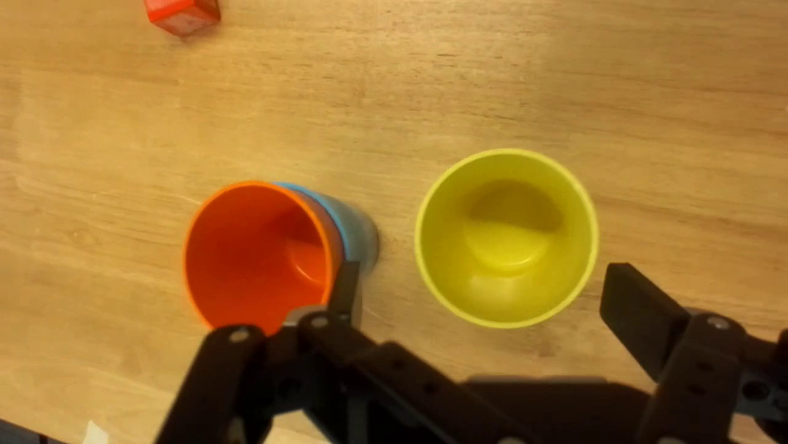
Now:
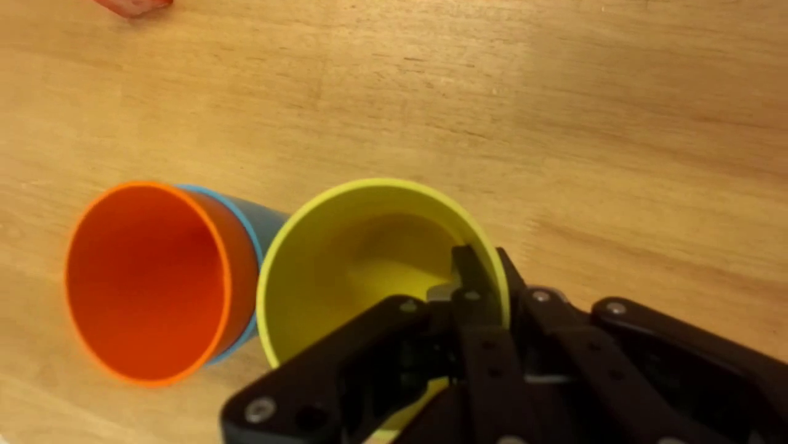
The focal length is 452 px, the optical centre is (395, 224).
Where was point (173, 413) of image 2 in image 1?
hidden
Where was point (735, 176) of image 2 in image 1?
[736, 136]
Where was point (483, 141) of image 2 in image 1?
[514, 123]
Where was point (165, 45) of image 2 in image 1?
[216, 59]
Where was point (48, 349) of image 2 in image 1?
[130, 340]
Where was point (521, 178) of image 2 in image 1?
[549, 153]
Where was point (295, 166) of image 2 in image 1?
[345, 158]
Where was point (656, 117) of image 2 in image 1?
[665, 91]
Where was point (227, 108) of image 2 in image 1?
[279, 111]
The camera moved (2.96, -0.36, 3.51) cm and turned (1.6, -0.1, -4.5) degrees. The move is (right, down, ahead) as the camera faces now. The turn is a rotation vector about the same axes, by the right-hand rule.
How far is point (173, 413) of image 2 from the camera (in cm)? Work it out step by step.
Match in image 1: hidden, so can't triangulate
Estimated depth ~ 29.0 cm
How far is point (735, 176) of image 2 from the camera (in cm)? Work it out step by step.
Match in image 1: (736, 136)
Lens distortion: small
Corrected for the turn = (736, 136) rotated by (-1.6, 0.1, 4.5) degrees = (741, 176)
Parallax in x = 741 - 735 = 6 px, too small to triangulate
Estimated depth ~ 20.9 cm
